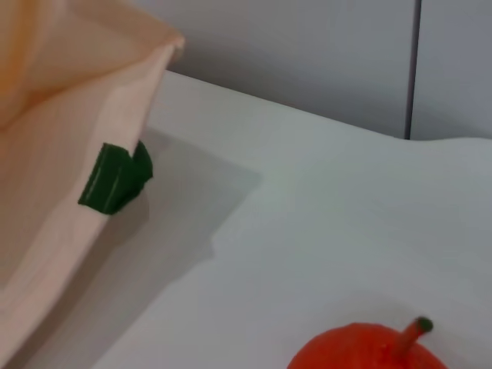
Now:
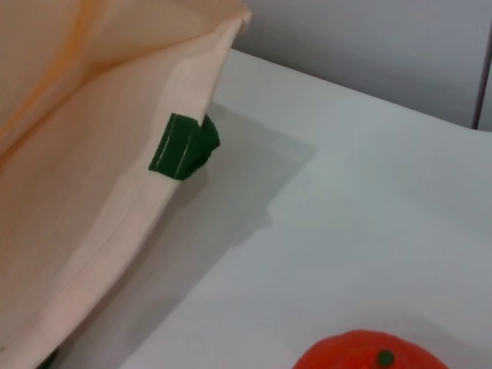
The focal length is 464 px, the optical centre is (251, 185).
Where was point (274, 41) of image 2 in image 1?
[214, 73]
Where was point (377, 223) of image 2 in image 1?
[313, 245]
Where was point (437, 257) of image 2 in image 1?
[373, 277]
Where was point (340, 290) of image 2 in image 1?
[277, 317]
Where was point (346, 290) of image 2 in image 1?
[283, 316]
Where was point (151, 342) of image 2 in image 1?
out of view
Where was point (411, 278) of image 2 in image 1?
[347, 299]
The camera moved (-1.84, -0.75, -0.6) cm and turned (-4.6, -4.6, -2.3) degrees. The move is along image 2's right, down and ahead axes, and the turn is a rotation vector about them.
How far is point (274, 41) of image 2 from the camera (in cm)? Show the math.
Match in image 1: (214, 73)
Lens distortion: small
Corrected for the turn = (214, 73) rotated by (4.6, 4.6, 2.3) degrees = (256, 32)
Shift in x = 256 − 274 = -18 px
Pixels from centre = 256 − 251 = 5 px
Depth = (focal length × move right − pixels from centre × move ahead) / shift = (464 × (-1.84) − 5 × (-0.6)) / (-18) = (-853.76 − (-3)) / (-18) = -850.76 / (-18) = 47.3 cm
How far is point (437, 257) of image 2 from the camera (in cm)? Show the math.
Match in image 1: (373, 277)
Lens distortion: small
Corrected for the turn = (373, 277) rotated by (4.6, 4.6, 2.3) degrees = (409, 246)
Shift in x = 409 − 437 = -28 px
Pixels from centre = 409 − 251 = 158 px
Depth = (focal length × move right − pixels from centre × move ahead) / shift = (464 × (-1.84) − 158 × (-0.6)) / (-28) = (-853.76 − (-94.8)) / (-28) = -758.96 / (-28) = 27.1 cm
